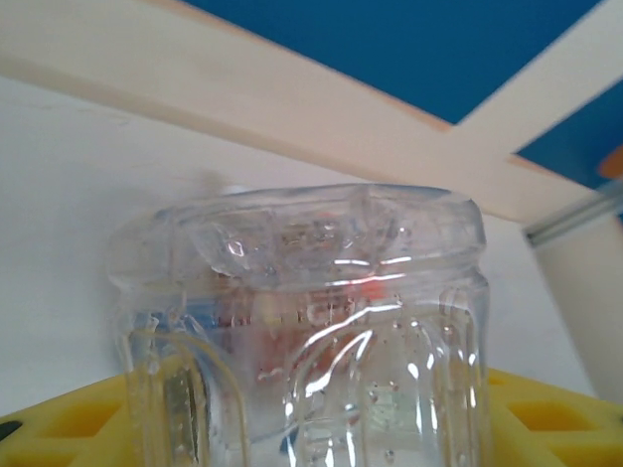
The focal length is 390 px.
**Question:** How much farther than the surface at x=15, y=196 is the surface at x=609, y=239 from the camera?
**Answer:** 37.9 cm

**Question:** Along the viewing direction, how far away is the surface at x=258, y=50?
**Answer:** 36.8 cm

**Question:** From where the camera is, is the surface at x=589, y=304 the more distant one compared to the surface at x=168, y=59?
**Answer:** yes

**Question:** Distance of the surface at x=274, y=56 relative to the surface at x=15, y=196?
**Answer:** 25.2 cm

